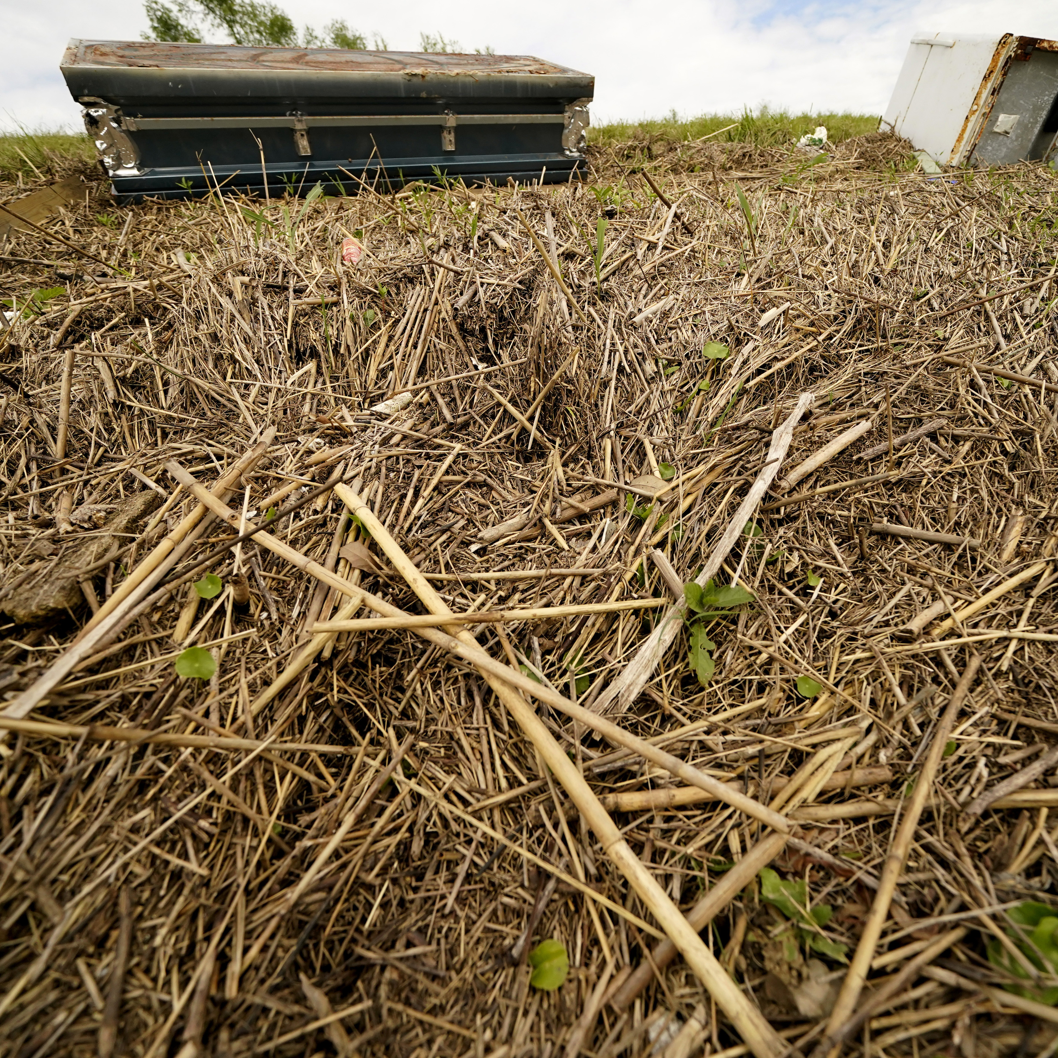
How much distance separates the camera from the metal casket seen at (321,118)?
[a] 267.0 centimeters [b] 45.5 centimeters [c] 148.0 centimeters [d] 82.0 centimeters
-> [a]
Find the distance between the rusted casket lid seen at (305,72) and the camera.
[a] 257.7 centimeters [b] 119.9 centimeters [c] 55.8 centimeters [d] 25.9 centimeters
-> [a]
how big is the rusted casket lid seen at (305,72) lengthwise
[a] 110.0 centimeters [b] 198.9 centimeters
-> [b]
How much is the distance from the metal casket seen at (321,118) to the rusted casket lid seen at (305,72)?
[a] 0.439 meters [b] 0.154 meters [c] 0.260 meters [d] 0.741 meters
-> [b]
